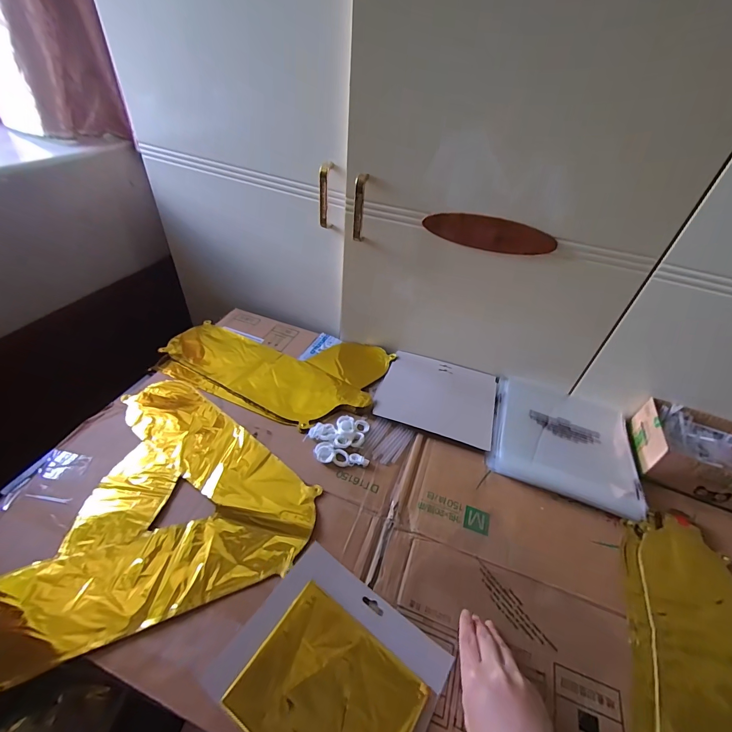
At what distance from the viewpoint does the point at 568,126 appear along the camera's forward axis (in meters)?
0.62

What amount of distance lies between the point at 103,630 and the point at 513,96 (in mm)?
945

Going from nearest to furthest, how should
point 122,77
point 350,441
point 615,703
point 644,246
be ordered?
point 615,703 < point 350,441 < point 644,246 < point 122,77

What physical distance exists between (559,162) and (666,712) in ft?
2.54

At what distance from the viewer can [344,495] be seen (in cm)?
50.3

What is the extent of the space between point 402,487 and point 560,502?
0.767 ft

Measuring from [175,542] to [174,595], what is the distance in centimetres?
6.0

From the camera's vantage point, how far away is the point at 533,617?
41.8 cm

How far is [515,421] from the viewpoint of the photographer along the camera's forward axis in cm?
61.4

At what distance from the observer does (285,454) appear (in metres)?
0.54

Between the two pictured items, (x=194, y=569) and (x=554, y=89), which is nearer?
(x=194, y=569)

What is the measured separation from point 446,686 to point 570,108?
2.755 ft

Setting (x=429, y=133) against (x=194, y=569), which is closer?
(x=194, y=569)

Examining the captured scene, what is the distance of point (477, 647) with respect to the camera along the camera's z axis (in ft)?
1.17

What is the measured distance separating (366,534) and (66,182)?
955mm

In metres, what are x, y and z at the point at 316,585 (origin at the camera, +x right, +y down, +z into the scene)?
(-0.055, 0.244, 0.401)

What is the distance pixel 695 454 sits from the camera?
0.59m

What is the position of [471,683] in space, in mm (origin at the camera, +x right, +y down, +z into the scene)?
(95, 286, 325)

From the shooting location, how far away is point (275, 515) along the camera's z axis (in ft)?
1.53

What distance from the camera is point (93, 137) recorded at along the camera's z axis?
0.93 m

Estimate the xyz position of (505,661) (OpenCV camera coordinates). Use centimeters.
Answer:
(13.2, 27.9, 34.0)

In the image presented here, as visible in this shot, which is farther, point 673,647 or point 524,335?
point 524,335

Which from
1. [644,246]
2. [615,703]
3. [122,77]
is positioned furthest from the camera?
[122,77]
